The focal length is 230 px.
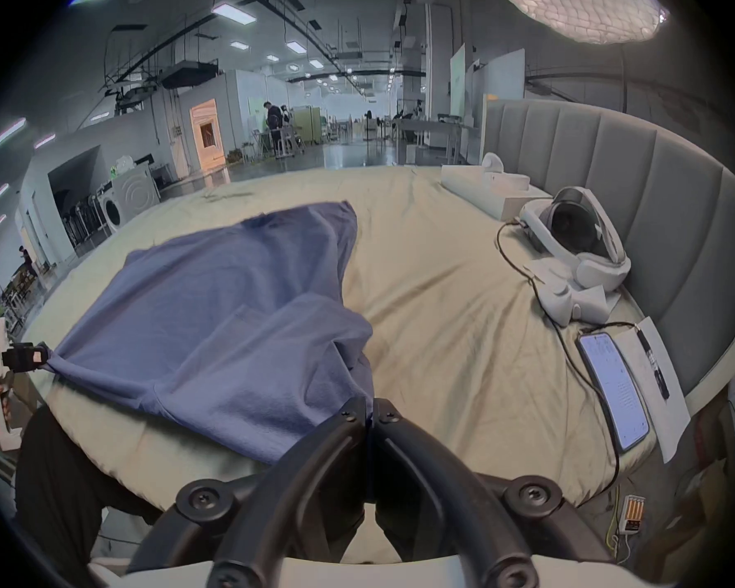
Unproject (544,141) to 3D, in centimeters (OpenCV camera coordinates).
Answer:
(50.4, -44.2, 44.8)

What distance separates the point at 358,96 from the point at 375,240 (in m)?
6.89

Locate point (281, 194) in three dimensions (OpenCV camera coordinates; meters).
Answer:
(-0.259, -0.301, 0.638)

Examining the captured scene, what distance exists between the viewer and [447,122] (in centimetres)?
253.1

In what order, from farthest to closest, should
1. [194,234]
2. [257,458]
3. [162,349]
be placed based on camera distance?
[194,234] > [162,349] > [257,458]

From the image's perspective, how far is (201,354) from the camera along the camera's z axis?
19.7 centimetres

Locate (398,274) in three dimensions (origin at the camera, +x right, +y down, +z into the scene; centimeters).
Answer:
(4.2, -2.6, 32.0)

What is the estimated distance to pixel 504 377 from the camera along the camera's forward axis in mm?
195

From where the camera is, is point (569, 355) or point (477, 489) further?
point (569, 355)

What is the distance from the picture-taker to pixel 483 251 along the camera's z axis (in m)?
0.37

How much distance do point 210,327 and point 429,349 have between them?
0.854 feet

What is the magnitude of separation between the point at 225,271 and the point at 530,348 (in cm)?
44.5

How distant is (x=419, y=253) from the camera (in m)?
0.36

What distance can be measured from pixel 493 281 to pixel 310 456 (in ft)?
1.06

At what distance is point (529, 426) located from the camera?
0.15 m

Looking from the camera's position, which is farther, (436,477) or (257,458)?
(257,458)

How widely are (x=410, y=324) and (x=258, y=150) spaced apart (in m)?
6.80

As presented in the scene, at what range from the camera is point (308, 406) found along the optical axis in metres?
0.16

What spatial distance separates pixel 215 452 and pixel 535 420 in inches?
11.26

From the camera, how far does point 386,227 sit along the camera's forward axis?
43.0cm

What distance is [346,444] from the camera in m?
0.07

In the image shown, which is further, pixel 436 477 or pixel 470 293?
pixel 470 293

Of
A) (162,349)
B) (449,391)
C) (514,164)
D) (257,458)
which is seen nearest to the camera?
(257,458)
